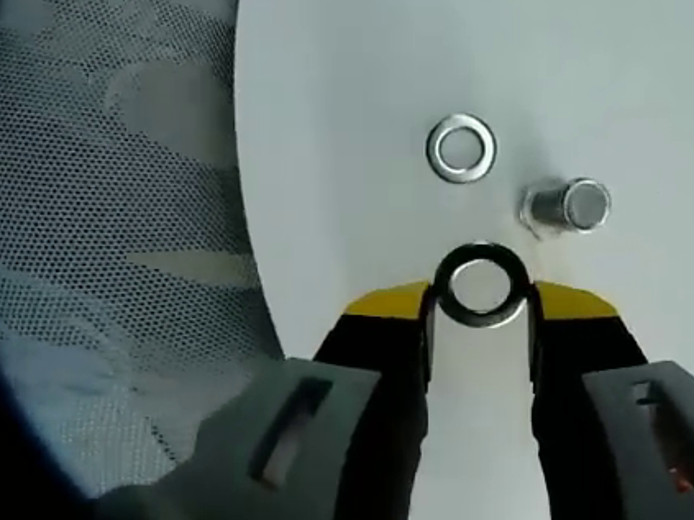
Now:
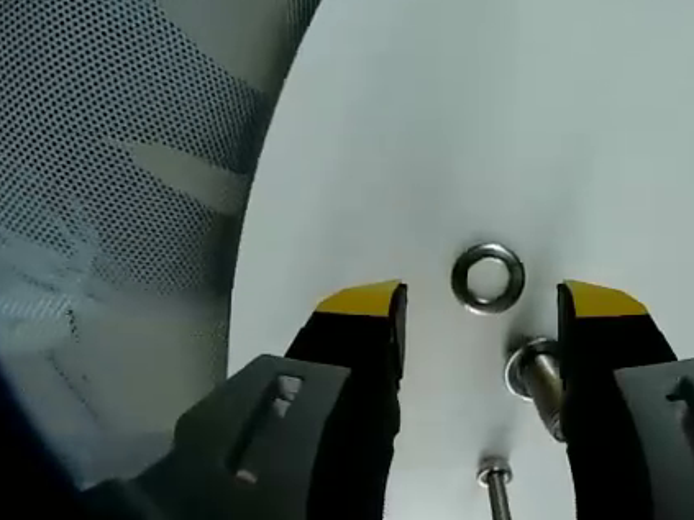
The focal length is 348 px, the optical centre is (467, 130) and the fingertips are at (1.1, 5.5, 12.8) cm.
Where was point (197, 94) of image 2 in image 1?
[184, 191]
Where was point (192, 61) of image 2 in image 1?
[165, 161]
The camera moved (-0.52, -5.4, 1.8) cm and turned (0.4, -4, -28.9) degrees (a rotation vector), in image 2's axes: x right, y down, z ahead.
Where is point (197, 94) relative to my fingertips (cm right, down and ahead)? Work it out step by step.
In image 1: (184, 191)
Lens distortion: too large to triangulate
Depth ≈ 16.0 cm
Right of the camera ≈ -16.1 cm
Down from the camera ≈ -2.2 cm
From the fingertips = (right, down, depth) − fingertips = (-16.1, -2.2, 16.0) − (1.1, 5.5, 12.8) = (-17.2, -7.7, 3.2) cm
Between the fingers? no
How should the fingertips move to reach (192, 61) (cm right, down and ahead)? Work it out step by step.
In image 1: (165, 161)
Lens distortion: too large to triangulate
Depth ≈ 15.3 cm
Right of the camera ≈ -16.1 cm
Down from the camera ≈ -4.1 cm
From the fingertips = (right, down, depth) − fingertips = (-16.1, -4.1, 15.3) − (1.1, 5.5, 12.8) = (-17.2, -9.6, 2.5) cm
Between the fingers? no
